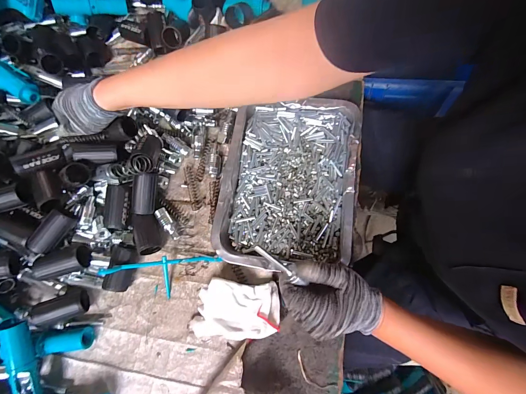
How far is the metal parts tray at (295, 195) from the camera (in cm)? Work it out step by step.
Edge pixels: (275, 105), (275, 270)
Real size ≈ 24.5 cm
Size in the image = 270 - 105 = 165 px
Focal length ≈ 280 px
Distance = focal length × real size / size in the image = 280 × 24.5 / 165 = 41.6 cm
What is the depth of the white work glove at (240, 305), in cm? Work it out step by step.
Edge pixels: (189, 321), (280, 321)
Real size ≈ 12.3 cm
Size in the image = 280 - 189 = 91 px
Distance = focal length × real size / size in the image = 280 × 12.3 / 91 = 37.8 cm
